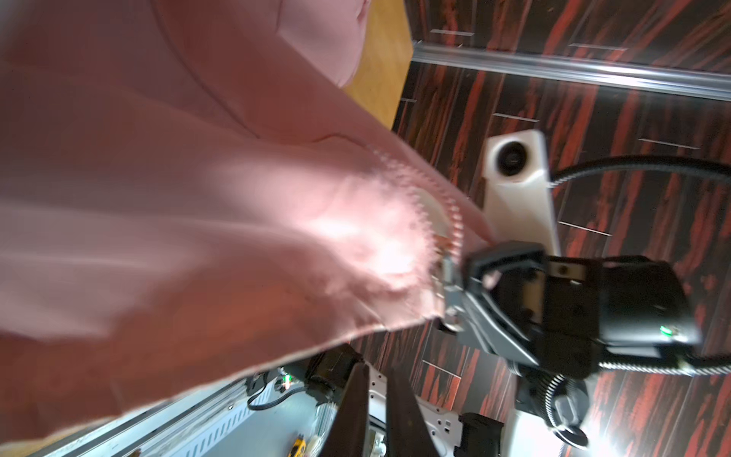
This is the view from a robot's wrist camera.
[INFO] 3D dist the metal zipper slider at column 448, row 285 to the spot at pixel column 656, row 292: 0.183 meters
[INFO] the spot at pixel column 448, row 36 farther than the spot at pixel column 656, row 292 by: 0.510 meters
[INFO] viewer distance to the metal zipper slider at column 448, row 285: 0.106 meters
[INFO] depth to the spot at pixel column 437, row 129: 0.747 meters
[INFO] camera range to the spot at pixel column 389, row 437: 0.063 meters
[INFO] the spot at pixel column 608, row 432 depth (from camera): 0.611 meters
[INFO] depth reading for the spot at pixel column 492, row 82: 0.712 meters
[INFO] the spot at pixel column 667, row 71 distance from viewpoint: 0.580 meters
